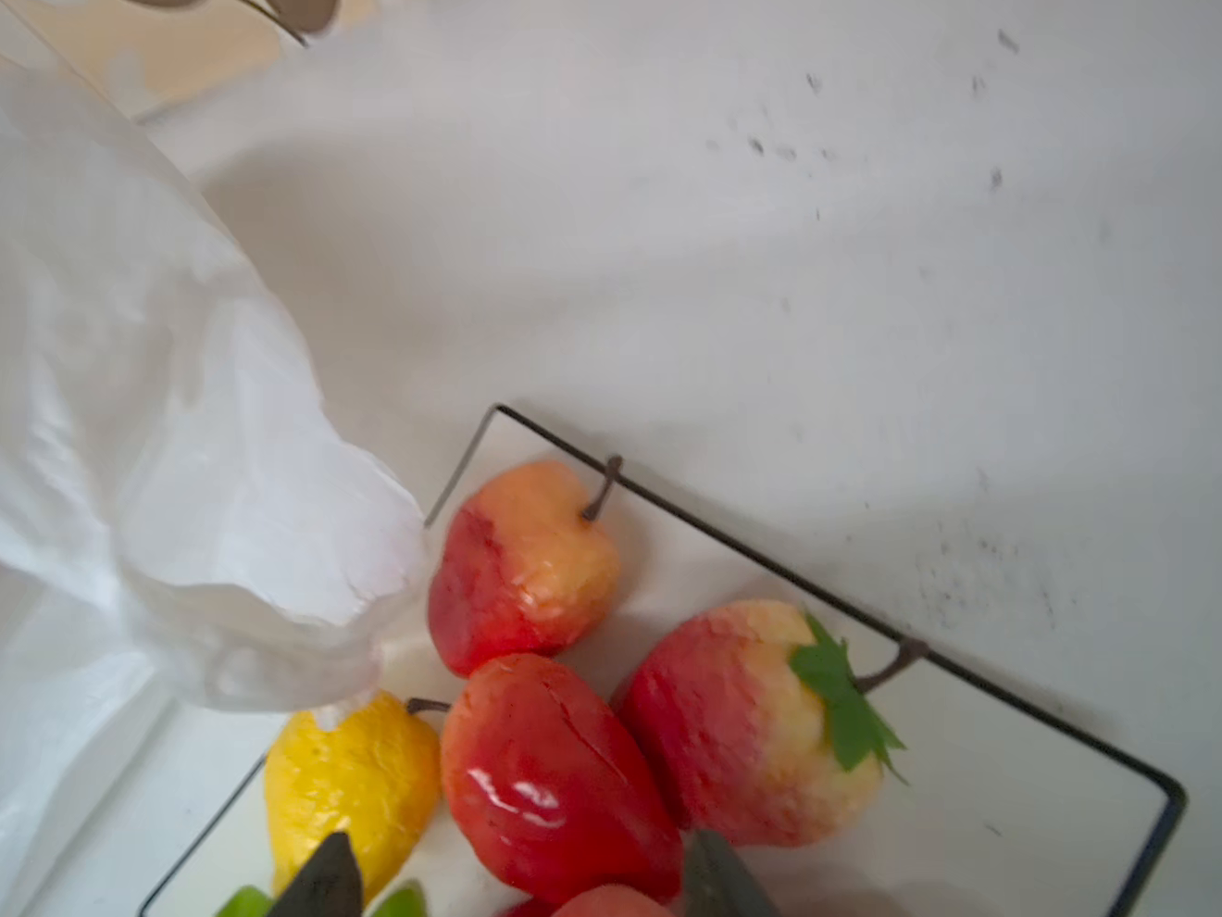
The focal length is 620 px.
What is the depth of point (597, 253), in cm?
28.5
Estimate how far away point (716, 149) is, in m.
0.285
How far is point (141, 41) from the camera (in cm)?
49.7
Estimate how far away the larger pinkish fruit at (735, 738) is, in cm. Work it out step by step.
Actual span ≈ 4.3 cm
Opposite edges: (656, 778), (820, 697)
Apparent span = √((820 − 656)² + (778 − 697)²) = 183 px
Depth = focal length × actual span ÷ apparent span = 620 × 4.3 ÷ 183 = 14.6 cm
